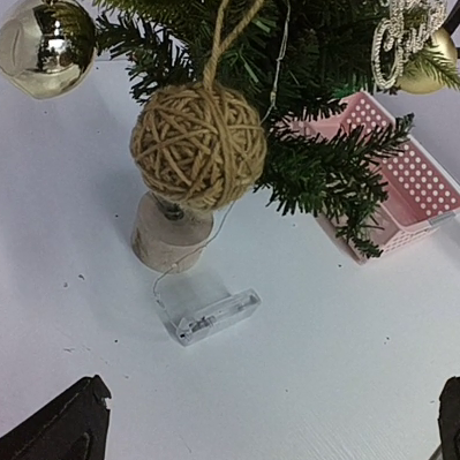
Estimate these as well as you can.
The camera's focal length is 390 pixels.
If the wrist camera rolled 180 degrees about its lens axis, on which side of the shiny silver ball at (45, 42) would the twine ball at (198, 140) appear, right or left?
left
Which way should the wrist camera pan, left or right, to push the shiny silver ball at (45, 42) out of the image soonest?
right
If the photo is trimmed a little at a time from the bottom, which of the shiny silver ball at (45, 42) or the twine ball at (198, 140) gets cut off first?
the twine ball
Moving your eyes upward from the bottom of the picture, which do you hit first: the shiny silver ball at (45, 42) or the twine ball at (198, 140)?
the twine ball
